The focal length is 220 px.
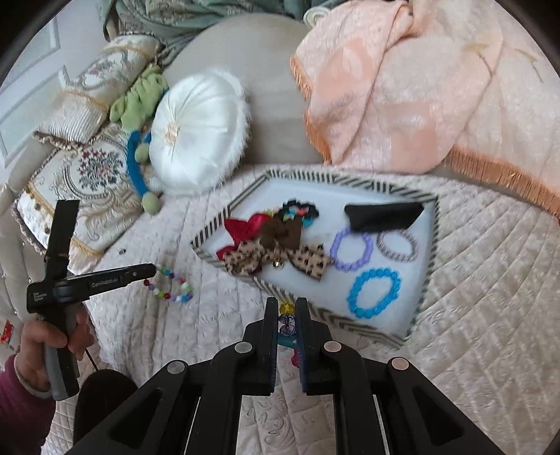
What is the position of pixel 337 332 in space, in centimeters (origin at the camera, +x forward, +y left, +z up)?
(20.2, -6.1, -10.8)

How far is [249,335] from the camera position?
0.283ft

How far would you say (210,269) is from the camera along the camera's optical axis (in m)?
0.329

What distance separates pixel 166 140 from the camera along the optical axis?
1.768ft

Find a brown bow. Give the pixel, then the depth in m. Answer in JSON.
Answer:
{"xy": [283, 232], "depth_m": 0.285}

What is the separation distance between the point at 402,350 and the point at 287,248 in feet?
0.598

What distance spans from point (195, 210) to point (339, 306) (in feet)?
1.338

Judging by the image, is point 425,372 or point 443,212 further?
point 443,212

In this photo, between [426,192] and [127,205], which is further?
[127,205]

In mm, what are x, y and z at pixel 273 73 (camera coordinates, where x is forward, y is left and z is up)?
(448, 16, 390)

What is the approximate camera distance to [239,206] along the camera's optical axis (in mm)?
404

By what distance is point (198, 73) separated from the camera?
1.554 feet

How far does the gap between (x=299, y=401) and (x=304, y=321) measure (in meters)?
0.131

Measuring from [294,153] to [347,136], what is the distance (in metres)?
0.182

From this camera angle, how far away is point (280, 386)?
0.170 meters

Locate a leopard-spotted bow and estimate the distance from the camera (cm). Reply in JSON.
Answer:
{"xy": [308, 262], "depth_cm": 25.4}

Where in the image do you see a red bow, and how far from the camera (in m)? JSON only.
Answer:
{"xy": [243, 225], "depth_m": 0.342}

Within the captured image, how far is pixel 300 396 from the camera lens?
0.158 m

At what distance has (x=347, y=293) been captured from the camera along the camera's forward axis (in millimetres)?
232

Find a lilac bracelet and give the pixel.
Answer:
(350,251)

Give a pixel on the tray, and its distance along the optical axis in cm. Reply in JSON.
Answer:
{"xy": [426, 281], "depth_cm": 18.2}

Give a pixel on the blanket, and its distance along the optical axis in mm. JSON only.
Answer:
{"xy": [403, 87], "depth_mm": 298}

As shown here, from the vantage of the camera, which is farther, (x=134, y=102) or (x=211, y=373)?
(x=134, y=102)
